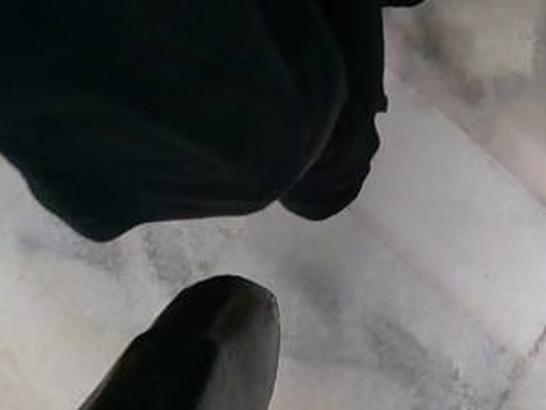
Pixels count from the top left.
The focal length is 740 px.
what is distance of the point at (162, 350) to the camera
3 inches
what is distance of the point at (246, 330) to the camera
3 inches
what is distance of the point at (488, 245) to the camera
25 inches
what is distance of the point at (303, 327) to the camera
27 inches
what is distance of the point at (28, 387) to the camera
29 inches
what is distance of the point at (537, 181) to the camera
25 inches
